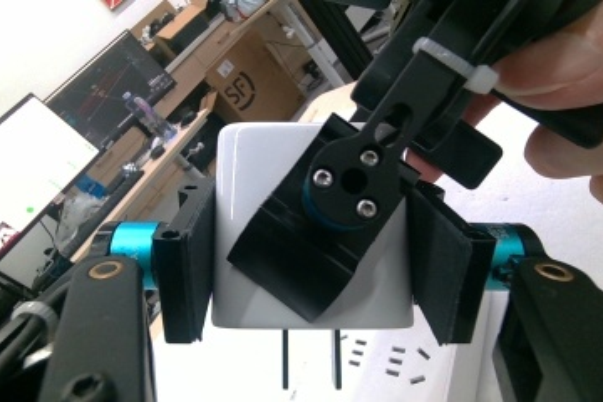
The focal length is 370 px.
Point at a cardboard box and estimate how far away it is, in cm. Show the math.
Location: (260, 96)
Endpoints: (218, 113), (280, 67)
Apparent span = √((280 − 218)² + (113 − 67)²) = 77 px
Actual span ≈ 57.9 cm
Depth = focal length × actual span ÷ apparent span = 370 × 57.9 ÷ 77 = 278.2 cm
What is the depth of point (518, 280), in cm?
6.5
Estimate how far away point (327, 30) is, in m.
1.315
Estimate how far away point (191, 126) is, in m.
1.516
